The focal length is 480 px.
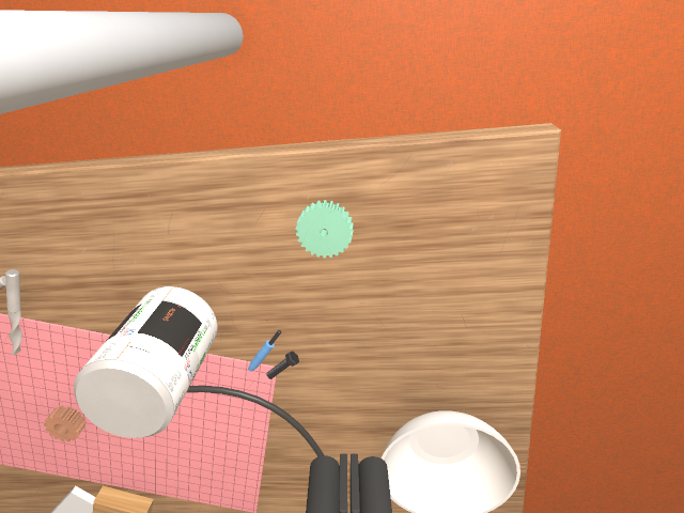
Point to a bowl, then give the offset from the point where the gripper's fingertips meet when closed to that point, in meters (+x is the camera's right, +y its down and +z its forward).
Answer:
[450,465], offset (0.109, 0.148, 0.345)

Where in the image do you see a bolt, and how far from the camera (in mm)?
(283,364), 448 mm

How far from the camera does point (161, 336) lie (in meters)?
0.37

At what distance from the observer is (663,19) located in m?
1.03

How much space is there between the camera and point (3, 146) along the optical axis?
128.5 centimetres

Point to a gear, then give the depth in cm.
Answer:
(326,220), 37.9 cm

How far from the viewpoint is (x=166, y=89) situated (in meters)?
1.18

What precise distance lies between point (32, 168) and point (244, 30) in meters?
0.83

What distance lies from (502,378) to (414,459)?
128 millimetres

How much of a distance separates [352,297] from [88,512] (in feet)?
1.44

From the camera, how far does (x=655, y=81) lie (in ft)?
3.56

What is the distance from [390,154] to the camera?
0.36 m

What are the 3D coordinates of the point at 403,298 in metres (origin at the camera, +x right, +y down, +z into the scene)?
(0.053, 0.037, 0.419)

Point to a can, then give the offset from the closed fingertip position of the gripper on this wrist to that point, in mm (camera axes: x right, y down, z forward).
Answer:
(146,363), offset (-140, 10, 191)

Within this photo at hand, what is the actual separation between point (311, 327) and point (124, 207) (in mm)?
190

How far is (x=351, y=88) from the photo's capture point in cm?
114.7

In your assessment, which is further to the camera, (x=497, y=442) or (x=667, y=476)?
(x=667, y=476)

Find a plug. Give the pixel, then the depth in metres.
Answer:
(263, 353), 0.445 metres

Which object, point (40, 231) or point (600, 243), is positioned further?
point (600, 243)

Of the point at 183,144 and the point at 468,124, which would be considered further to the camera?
the point at 183,144

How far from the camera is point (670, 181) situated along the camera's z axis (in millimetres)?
1182

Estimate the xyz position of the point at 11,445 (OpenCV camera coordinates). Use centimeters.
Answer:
(-37.2, 21.2, 54.4)
